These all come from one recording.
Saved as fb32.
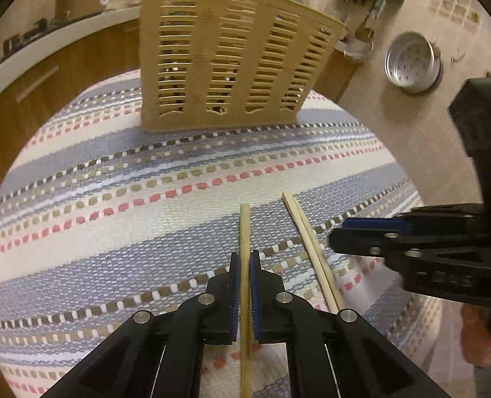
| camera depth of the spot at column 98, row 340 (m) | 0.08 |
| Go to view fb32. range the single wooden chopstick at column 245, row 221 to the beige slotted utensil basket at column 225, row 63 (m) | 0.13 |
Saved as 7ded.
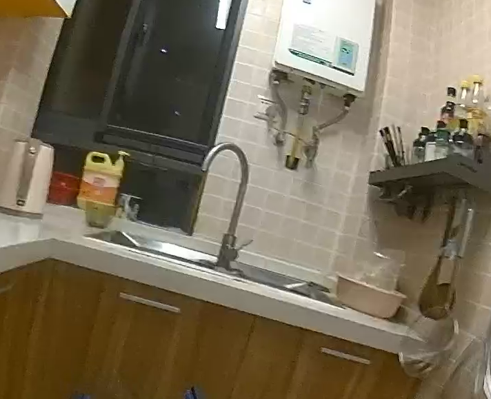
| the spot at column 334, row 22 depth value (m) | 1.52 |
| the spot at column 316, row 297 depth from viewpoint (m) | 1.25 |
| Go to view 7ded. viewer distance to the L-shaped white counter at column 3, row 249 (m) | 0.66 |
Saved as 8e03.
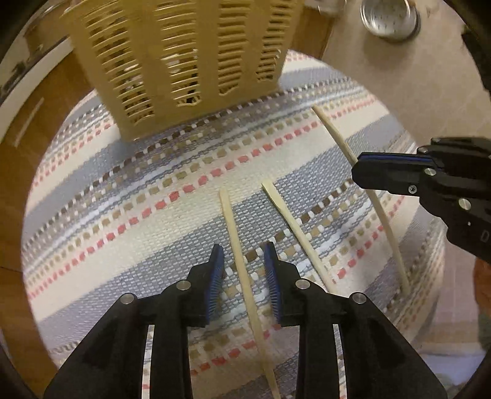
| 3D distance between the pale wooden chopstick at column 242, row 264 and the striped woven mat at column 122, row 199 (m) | 0.11 |
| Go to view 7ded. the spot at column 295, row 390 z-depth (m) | 0.99 |
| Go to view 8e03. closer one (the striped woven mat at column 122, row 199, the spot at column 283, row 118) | striped woven mat at column 122, row 199 |
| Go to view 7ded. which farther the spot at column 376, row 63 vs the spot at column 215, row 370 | spot at column 376, row 63 |
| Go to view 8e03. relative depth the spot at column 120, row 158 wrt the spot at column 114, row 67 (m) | 0.07 |
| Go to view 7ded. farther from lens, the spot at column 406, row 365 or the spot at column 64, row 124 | spot at column 64, row 124 |
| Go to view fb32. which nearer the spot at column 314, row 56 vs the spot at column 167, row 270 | spot at column 167, row 270 |
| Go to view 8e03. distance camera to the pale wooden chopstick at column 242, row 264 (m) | 0.13 |
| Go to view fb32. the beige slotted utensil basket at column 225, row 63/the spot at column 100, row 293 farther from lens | beige slotted utensil basket at column 225, row 63 |
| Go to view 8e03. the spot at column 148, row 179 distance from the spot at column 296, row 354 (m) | 0.19 |
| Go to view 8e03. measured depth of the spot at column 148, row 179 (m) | 0.15 |
